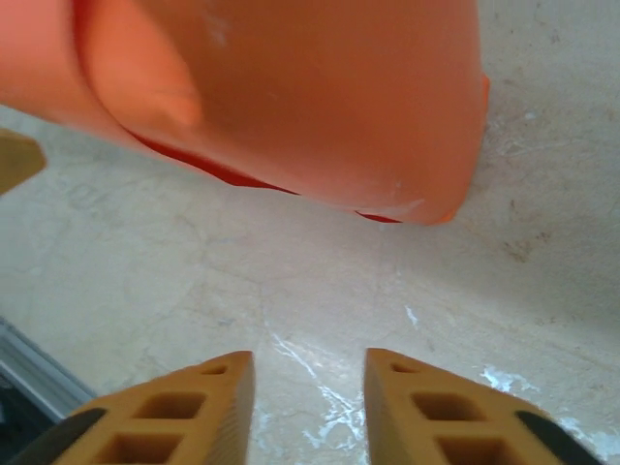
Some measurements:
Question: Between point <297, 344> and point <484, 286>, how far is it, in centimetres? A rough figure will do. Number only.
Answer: 10

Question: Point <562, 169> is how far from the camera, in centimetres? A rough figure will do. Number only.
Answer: 15

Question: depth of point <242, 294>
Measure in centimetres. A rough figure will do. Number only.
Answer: 22

